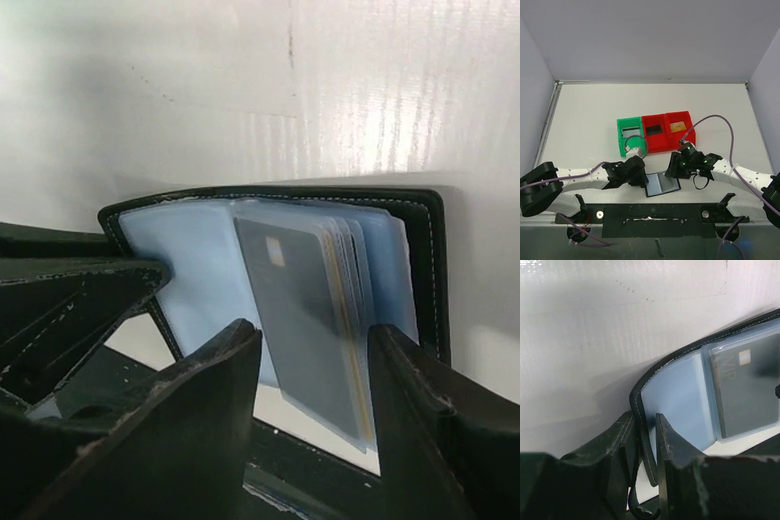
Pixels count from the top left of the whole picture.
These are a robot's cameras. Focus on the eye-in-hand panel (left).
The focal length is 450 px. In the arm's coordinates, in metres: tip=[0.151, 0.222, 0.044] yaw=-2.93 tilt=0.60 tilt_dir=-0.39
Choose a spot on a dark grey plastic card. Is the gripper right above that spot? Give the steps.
Dark grey plastic card: pixel (295, 308)
Going straight down, the gripper lands at: (324, 315)
Gap right in the image ≈ -0.014 m
Gap up in the image ≈ -0.005 m
Image right, in the arm's axes = (cos(yaw), sin(yaw)) = (cos(-2.93), sin(-2.93)) = (-0.978, -0.210)
Image up, in the arm's axes = (-sin(yaw), cos(yaw)) = (0.210, -0.978)
Move = gap right × image right + gap up × image up = -0.014 × (-0.978, -0.210) + (-0.005) × (0.210, -0.978) = (0.013, 0.008) m
Goal = tip + move = (0.151, 0.222) + (0.013, 0.008) = (0.164, 0.230) m
Length of the move = √(0.013² + 0.008²) = 0.015 m
Lined up (within 0.02 m)? 0.015 < 0.02, so yes
